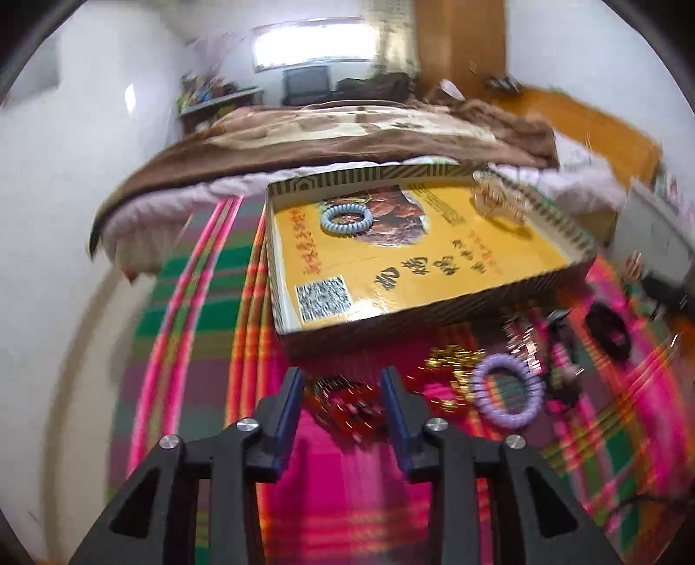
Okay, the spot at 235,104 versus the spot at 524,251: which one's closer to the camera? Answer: spot at 524,251
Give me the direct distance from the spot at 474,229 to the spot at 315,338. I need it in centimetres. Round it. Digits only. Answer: 22
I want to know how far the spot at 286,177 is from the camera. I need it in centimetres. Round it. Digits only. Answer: 52
